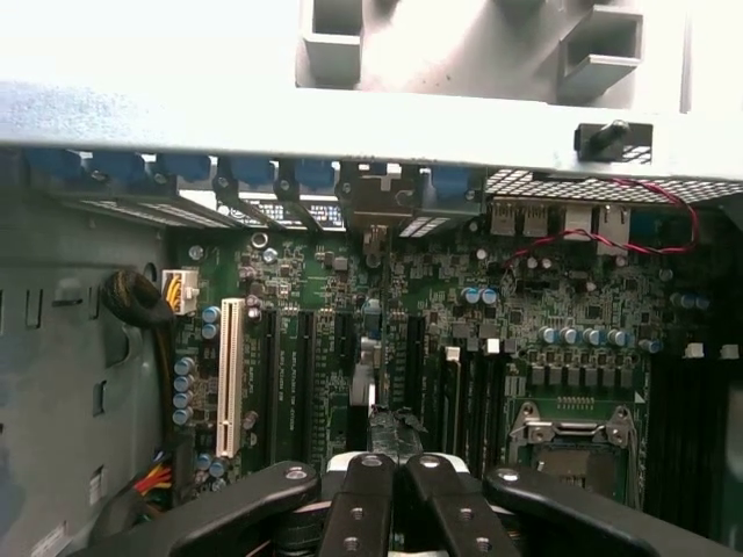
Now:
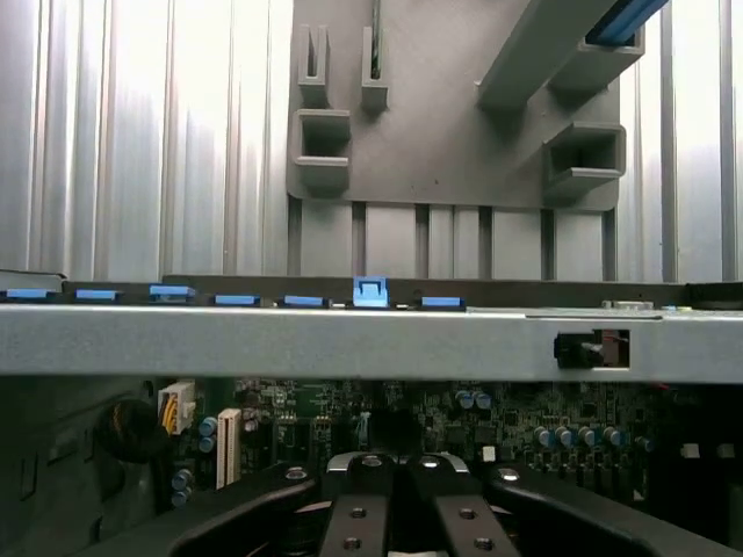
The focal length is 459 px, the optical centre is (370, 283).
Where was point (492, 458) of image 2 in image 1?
[496, 350]
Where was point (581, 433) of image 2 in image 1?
[585, 333]
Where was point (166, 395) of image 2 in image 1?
[170, 275]
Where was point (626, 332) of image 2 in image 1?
[649, 127]
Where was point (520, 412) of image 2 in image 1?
[526, 311]
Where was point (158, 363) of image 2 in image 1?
[166, 136]
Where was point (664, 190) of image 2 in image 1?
[682, 97]
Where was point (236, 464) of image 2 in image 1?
[239, 353]
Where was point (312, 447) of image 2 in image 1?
[315, 339]
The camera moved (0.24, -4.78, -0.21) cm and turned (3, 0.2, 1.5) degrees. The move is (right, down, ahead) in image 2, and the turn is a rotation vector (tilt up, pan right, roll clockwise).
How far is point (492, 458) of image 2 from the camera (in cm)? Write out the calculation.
In image 1: (496, 350)
Lens distortion: small
Without the rotation = (496, 350) rotated by (-3, -0.2, -1.5) degrees = (497, 371)
Shift in y = 371 - 458 = -87 px
Pixels from centre = 371 - 283 = 88 px
Depth = (focal length * move down - pixels from centre * move ahead) / shift = (459 * (-4.78) - 88 * (-0.21)) / (-87) = (-2194.02 - (-18.48)) / (-87) = -2175.54 / (-87) = 25.0 cm
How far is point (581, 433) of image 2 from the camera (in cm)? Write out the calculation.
In image 1: (585, 333)
Lens distortion: small
Without the rotation = (585, 333) rotated by (-3, -0.2, -1.5) degrees = (586, 352)
Shift in y = 352 - 433 = -81 px
Pixels from centre = 352 - 283 = 69 px
Depth = (focal length * move down - pixels from centre * move ahead) / shift = (459 * (-4.78) - 69 * (-0.21)) / (-81) = (-2194.02 - (-14.49)) / (-81) = -2179.53 / (-81) = 26.9 cm
